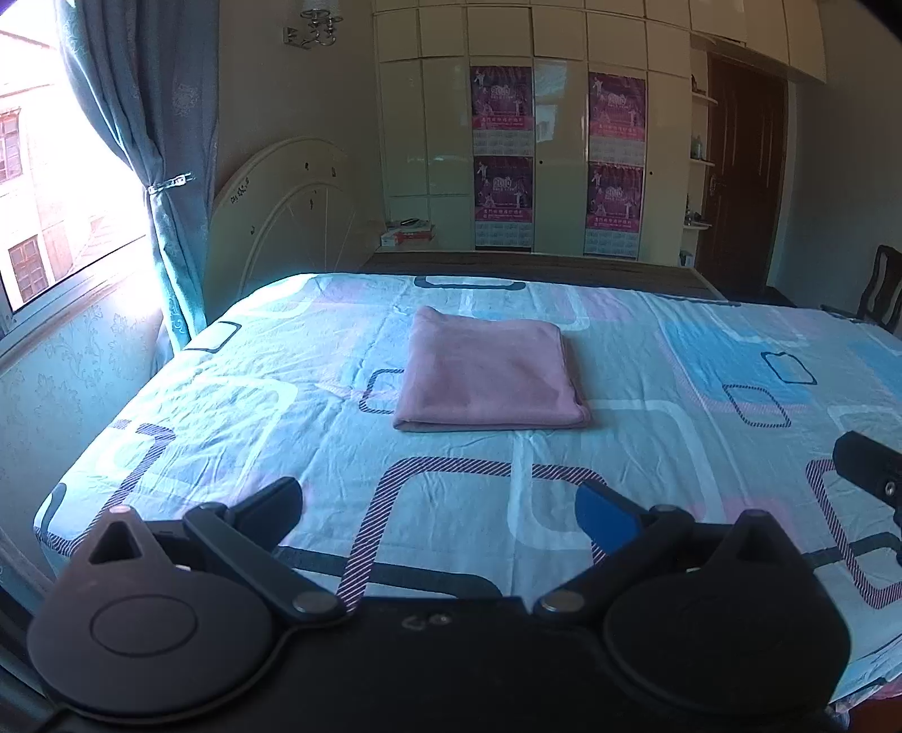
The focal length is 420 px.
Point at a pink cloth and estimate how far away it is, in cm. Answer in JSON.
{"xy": [490, 369], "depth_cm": 58.0}
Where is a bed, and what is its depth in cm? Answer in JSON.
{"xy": [648, 450], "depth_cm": 47.3}
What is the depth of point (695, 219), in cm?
266.8
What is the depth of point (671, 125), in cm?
208.9
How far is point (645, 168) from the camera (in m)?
2.296
